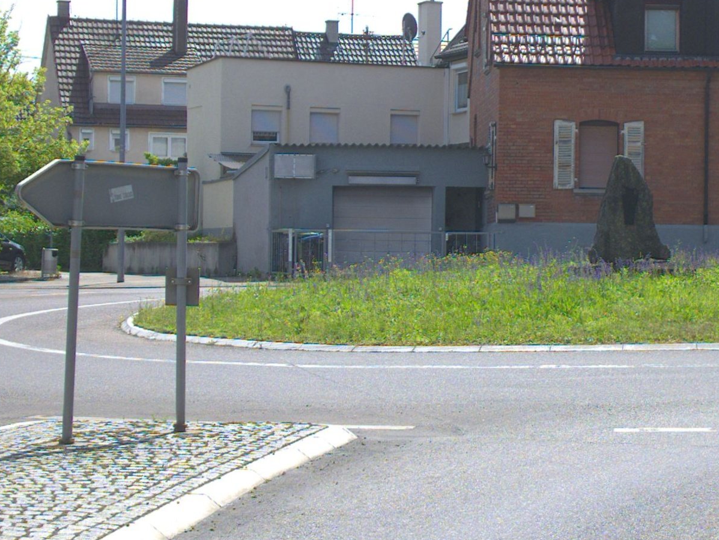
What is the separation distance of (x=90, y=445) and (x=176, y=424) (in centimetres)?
139

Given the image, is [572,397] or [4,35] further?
[4,35]

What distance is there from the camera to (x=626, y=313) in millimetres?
24068

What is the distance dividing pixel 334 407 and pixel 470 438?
262 centimetres

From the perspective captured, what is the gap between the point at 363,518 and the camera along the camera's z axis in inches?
404

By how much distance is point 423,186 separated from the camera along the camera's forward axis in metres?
48.3

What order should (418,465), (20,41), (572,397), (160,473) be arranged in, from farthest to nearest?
(20,41)
(572,397)
(418,465)
(160,473)

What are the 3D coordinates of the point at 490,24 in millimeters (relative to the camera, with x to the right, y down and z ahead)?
(3338, -6206, 52329)

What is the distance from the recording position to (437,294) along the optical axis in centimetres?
2648

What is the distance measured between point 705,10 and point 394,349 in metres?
25.2

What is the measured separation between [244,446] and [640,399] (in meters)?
5.03

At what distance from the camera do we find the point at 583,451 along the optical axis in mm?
12901

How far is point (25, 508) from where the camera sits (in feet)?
32.5

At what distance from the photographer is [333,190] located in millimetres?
47943

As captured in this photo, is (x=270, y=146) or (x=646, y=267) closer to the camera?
(x=646, y=267)

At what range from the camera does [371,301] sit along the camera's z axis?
2636cm

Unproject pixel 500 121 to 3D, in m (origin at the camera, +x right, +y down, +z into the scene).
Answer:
(3.39, -3.54, 49.46)

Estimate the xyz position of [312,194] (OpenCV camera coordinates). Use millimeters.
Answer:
(-1099, -1749, 47939)

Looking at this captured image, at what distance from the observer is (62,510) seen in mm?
9885

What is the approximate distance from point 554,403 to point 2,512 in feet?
24.0

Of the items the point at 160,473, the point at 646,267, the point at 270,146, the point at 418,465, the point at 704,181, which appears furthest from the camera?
the point at 270,146

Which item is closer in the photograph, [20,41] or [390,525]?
[390,525]

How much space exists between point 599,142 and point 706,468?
34350mm
